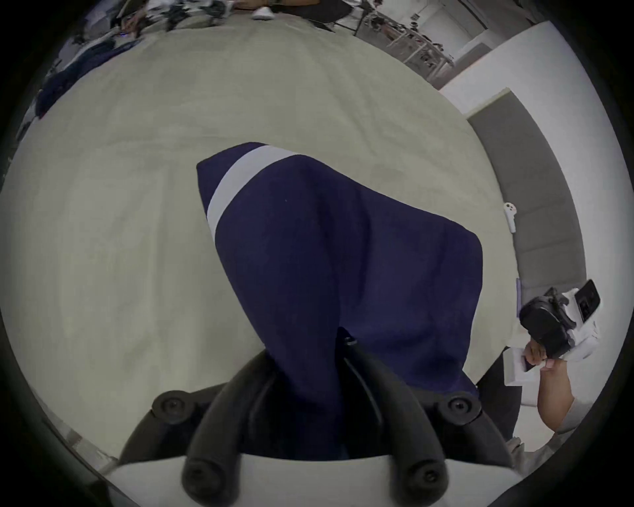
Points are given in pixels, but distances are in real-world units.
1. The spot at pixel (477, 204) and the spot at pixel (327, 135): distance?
43.6cm
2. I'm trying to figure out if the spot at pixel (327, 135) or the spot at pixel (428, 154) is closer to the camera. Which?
the spot at pixel (327, 135)
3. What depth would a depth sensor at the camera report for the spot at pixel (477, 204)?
35.9cm
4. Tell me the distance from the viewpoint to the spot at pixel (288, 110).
18.2cm
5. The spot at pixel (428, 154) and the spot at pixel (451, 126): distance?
35.8cm
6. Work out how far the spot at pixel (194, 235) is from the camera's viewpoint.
13.0cm
